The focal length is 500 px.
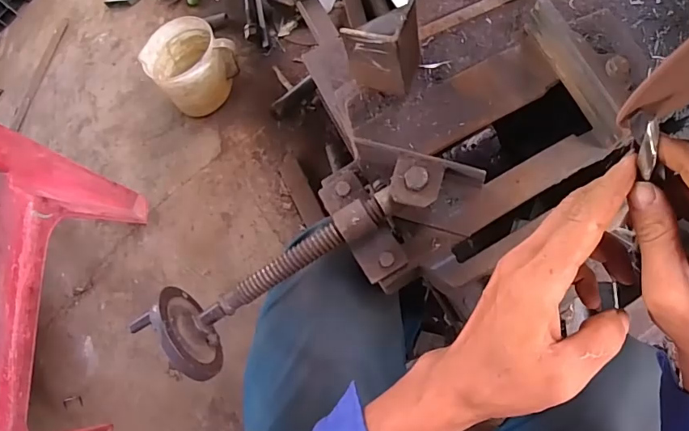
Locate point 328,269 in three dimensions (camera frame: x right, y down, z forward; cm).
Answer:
(-1.7, 5.4, 50.6)

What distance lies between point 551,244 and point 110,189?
82.1cm

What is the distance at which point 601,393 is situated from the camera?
1.311 ft

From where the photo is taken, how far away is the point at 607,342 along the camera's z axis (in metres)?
0.214

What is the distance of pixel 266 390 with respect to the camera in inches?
19.04

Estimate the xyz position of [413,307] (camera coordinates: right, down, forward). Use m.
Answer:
(0.080, 0.107, 0.566)

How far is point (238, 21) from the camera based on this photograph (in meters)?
0.966

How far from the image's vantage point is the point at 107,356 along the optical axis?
909mm

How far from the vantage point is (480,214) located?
1.505 feet

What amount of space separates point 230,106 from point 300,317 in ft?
1.887

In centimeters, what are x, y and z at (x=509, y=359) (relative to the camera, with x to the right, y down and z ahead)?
(7.8, 7.0, 22.4)

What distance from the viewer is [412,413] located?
0.897ft

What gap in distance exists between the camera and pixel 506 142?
630 millimetres

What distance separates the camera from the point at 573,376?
0.212 m
